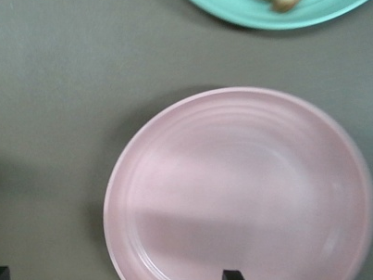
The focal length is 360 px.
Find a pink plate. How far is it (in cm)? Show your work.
Pixel: (239, 210)
Edge pixels: (106, 239), (371, 181)
Apparent size = sqrt((371 - 106)**2 + (239 - 181)**2) = 271 px
Real size ~ 21.3 cm
Depth = focal length * real size / apparent size = 360 * 21.3 / 271 = 28.3 cm
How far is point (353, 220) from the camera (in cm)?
28.6
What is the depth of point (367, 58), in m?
0.265
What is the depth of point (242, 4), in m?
0.253
